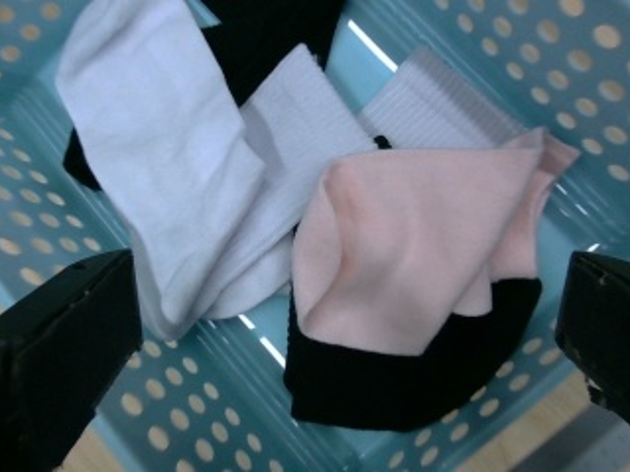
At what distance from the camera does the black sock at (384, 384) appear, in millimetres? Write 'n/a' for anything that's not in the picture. 186 millimeters
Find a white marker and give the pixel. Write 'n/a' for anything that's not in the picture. n/a
